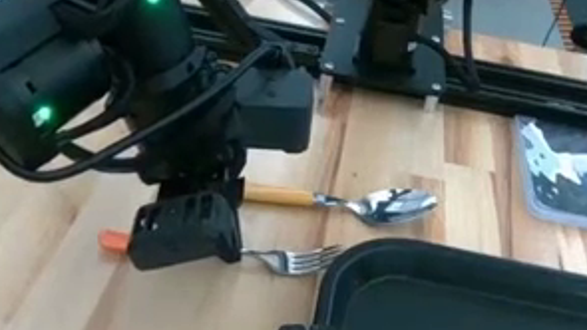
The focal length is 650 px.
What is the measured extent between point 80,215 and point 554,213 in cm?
39.9

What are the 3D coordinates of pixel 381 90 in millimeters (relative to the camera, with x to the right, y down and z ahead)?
(92, -77, 707)

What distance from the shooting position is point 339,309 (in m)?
0.44

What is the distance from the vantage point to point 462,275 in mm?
486

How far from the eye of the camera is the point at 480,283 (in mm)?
486

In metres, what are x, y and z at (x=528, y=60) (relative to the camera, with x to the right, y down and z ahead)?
(0.274, -0.120, 0.790)

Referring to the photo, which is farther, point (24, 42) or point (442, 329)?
point (442, 329)

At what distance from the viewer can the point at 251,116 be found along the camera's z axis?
377 mm

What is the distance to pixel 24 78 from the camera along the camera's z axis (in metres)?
0.29

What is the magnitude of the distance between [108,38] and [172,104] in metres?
0.05

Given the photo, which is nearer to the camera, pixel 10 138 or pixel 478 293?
pixel 10 138

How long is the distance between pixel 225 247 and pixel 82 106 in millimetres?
108

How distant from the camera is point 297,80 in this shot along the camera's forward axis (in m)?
0.40

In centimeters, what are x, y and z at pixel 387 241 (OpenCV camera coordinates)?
(7.0, 5.9, 48.6)

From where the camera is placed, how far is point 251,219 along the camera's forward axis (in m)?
0.52

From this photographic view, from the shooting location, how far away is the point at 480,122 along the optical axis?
0.69m

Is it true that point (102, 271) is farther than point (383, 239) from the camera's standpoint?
No

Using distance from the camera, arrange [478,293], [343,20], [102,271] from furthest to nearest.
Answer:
[343,20] → [478,293] → [102,271]

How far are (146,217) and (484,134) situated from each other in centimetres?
41.7

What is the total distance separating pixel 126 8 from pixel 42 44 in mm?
42

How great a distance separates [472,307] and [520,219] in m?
0.12

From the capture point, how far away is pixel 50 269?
0.44m

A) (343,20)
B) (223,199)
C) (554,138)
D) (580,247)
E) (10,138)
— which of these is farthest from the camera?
(343,20)
